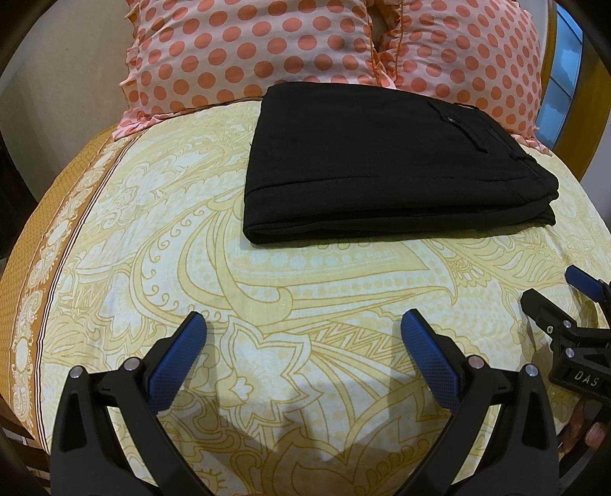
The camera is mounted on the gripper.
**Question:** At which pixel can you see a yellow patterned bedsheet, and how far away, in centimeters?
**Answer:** (x=267, y=275), 13 cm

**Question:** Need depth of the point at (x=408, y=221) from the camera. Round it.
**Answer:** about 13 cm

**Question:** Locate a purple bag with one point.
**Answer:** not in the image

